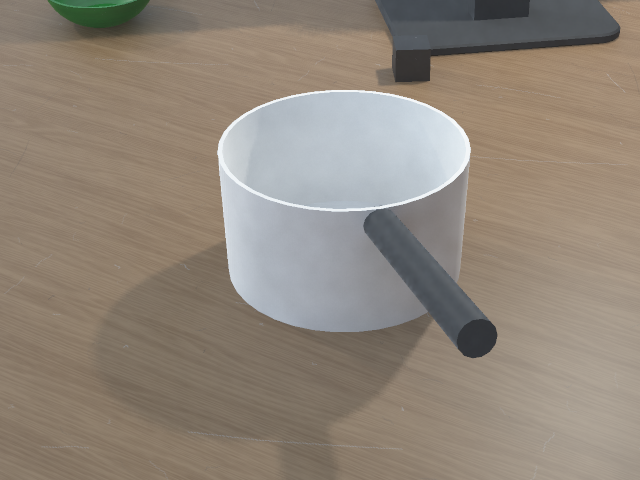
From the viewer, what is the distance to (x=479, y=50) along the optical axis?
3.938ft

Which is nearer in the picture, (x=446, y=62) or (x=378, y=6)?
(x=446, y=62)

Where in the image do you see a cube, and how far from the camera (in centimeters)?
[411,58], 114.0 centimeters

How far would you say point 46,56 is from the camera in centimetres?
121.0

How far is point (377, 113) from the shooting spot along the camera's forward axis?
0.927 meters

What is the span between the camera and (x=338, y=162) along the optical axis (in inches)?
37.52

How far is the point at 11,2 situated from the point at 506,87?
53.5 centimetres

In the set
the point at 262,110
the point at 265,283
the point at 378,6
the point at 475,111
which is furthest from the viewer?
the point at 378,6

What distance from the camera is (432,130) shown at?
905 millimetres

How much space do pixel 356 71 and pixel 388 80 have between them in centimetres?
3.5

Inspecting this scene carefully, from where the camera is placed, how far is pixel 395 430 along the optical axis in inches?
29.70

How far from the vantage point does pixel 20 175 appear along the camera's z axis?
1.018m

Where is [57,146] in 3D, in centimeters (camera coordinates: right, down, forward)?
(-21.9, -7.8, 105.8)

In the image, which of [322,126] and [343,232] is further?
[322,126]

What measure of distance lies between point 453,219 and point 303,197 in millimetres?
164

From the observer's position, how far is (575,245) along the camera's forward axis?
92.1cm

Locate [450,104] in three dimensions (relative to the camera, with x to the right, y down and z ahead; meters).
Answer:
(0.115, -0.119, 1.113)

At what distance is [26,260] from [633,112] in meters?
0.530
